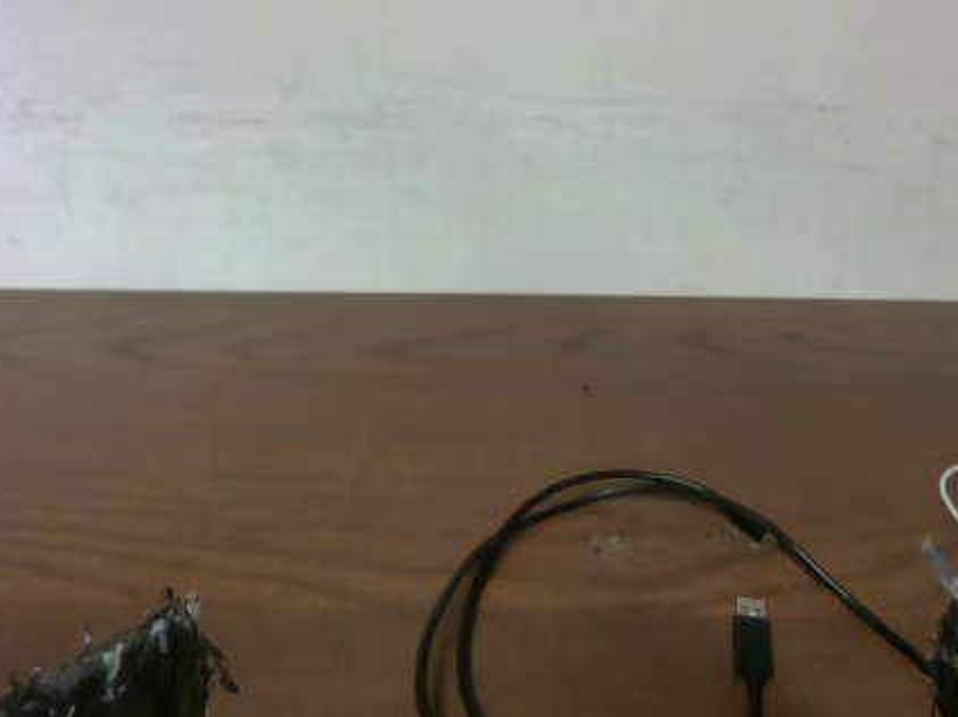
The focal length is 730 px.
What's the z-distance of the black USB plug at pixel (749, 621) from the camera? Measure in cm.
31.1 cm
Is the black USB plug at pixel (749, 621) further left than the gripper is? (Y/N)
N
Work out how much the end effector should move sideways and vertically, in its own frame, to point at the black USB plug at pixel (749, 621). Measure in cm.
right by 8.2 cm, down by 14.2 cm
